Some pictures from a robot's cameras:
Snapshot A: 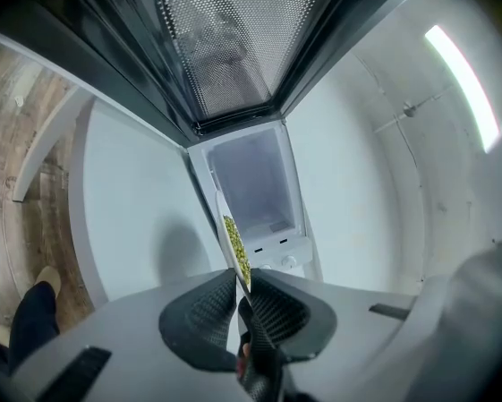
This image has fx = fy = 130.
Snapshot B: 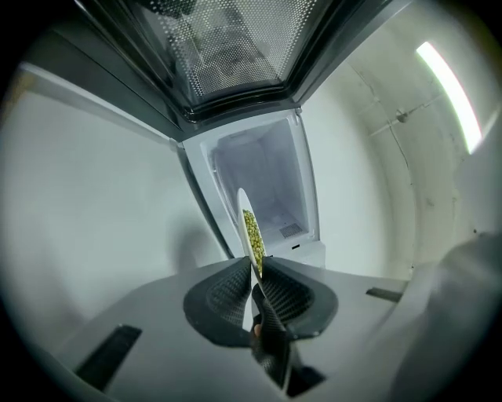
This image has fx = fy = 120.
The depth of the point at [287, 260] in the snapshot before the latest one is 37.1 cm.
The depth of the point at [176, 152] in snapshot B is 19.2 cm.
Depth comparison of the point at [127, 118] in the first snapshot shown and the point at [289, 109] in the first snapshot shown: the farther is the point at [289, 109] in the first snapshot shown.
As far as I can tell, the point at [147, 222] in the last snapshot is 9.2 cm from the camera.
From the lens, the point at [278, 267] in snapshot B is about 8.2 cm away.
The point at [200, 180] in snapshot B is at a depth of 21.7 cm.
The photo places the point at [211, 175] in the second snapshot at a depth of 21.8 cm.
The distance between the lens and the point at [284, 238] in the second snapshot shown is 30.4 cm.
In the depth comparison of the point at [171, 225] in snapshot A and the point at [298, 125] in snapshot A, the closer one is the point at [171, 225] in snapshot A.
